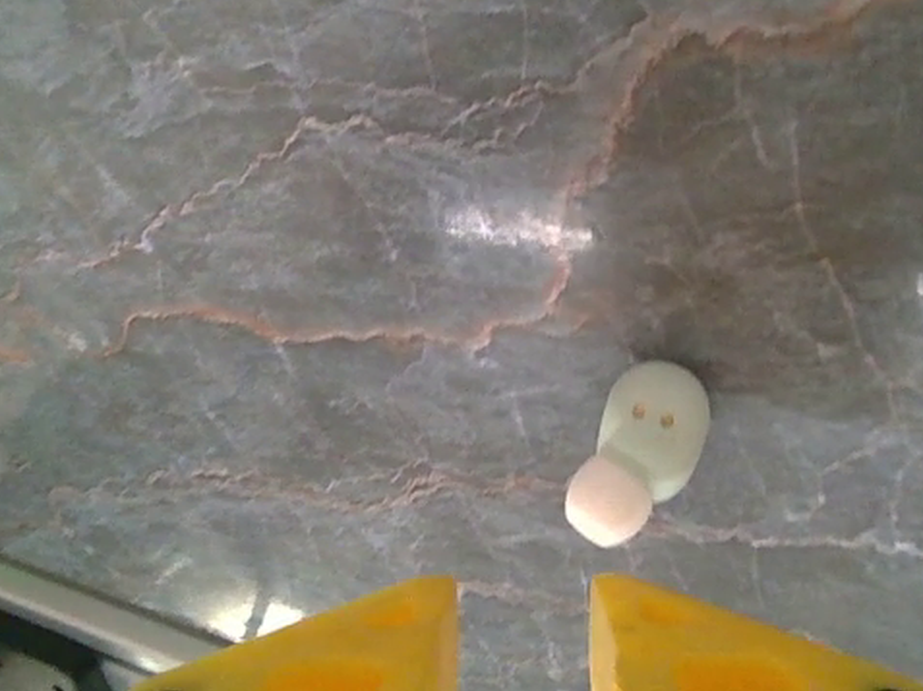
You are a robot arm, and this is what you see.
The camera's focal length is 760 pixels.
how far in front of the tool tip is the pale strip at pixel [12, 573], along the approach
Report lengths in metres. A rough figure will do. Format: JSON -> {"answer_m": 0.12}
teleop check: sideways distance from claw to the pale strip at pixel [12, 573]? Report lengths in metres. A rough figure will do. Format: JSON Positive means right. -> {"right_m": -0.17}
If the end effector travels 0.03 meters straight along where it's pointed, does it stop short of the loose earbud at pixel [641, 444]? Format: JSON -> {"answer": false}
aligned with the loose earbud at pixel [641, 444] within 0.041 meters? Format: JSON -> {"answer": true}
